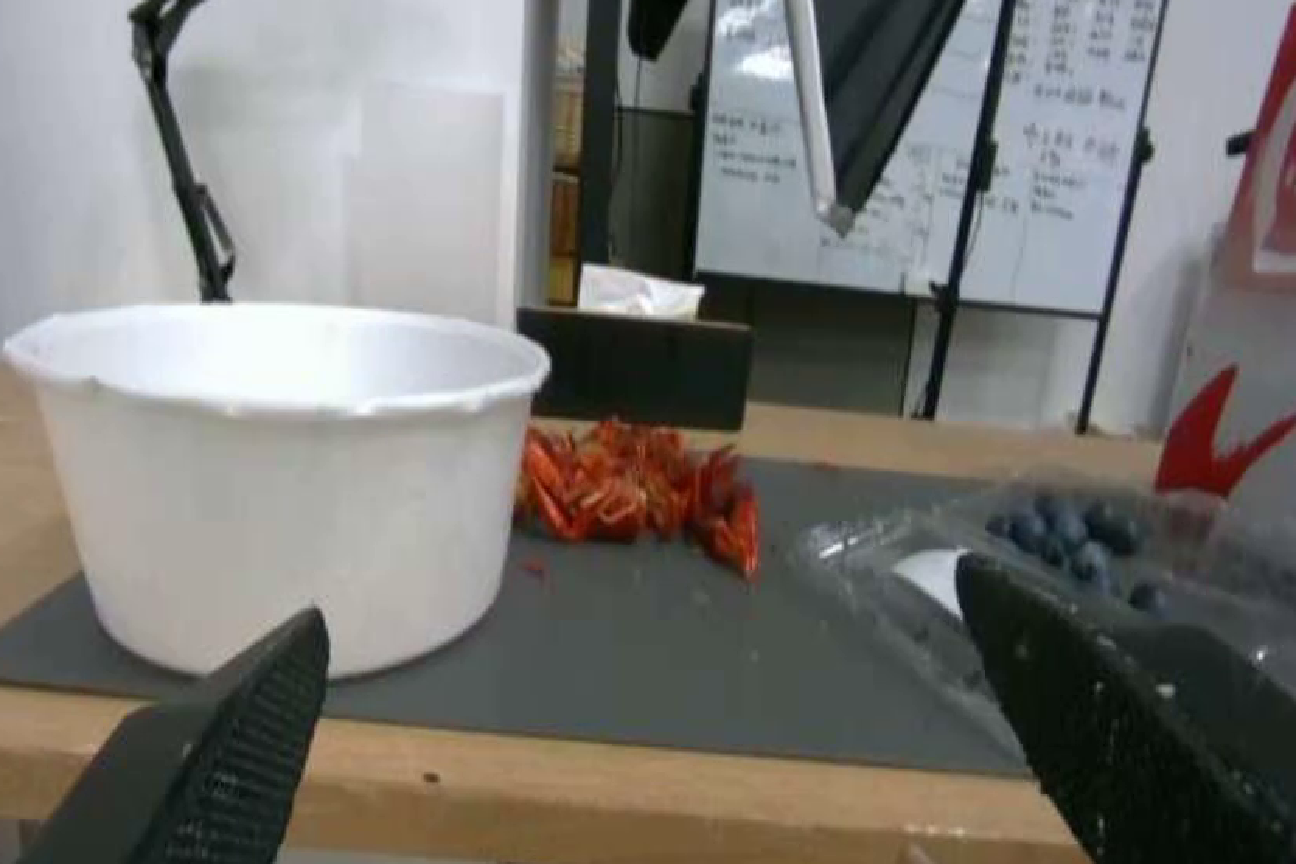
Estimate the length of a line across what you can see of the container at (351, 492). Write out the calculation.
Real span ≈ 17.5 cm
Edges: (61, 483), (512, 497)
Apparent span = √((512 - 61)² + (497 - 483)²) = 451 px
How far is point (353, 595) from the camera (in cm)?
28.9
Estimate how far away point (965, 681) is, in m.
0.333
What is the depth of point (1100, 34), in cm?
234.7
